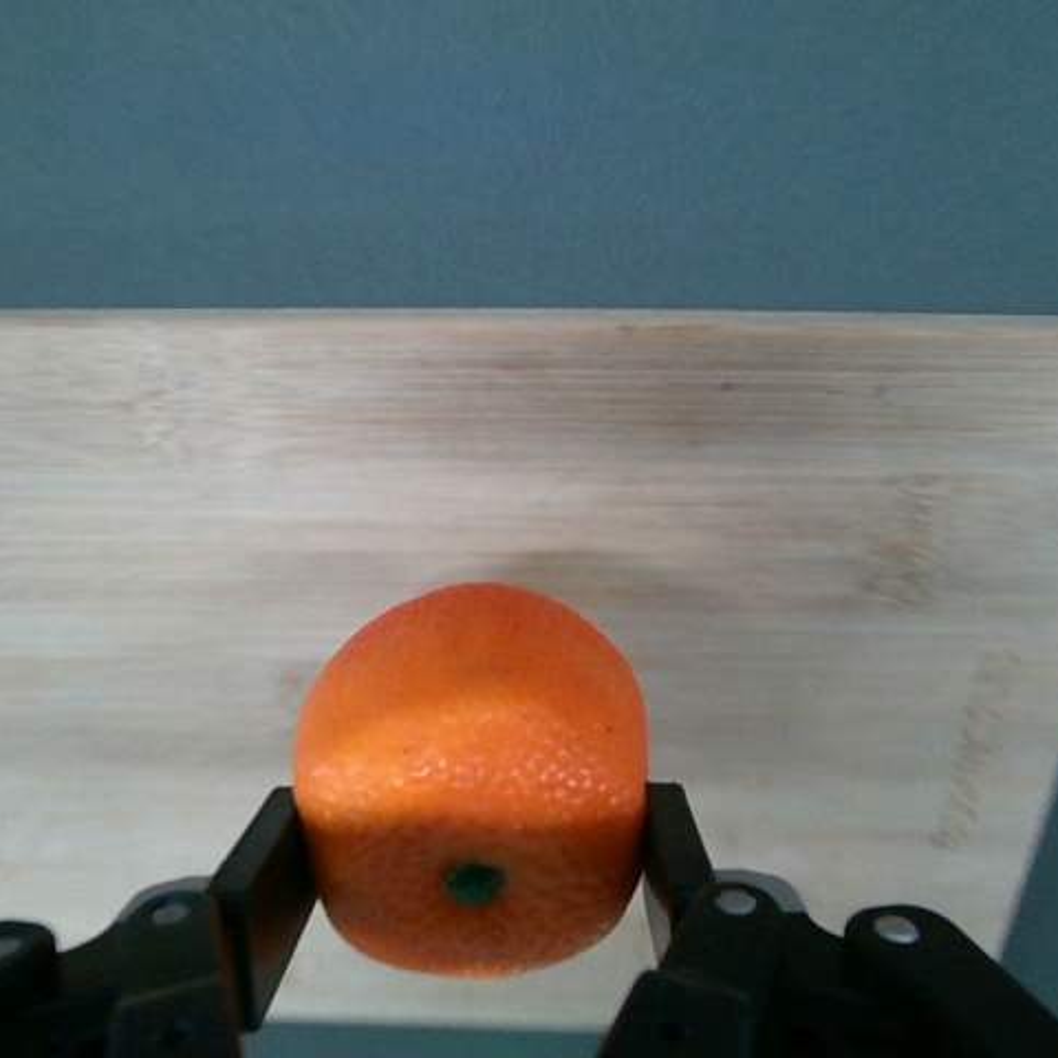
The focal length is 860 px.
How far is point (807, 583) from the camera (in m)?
0.216
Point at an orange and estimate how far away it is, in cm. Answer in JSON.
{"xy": [470, 759], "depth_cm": 13.3}
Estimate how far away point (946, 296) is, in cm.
19.8
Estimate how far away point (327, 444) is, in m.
0.205
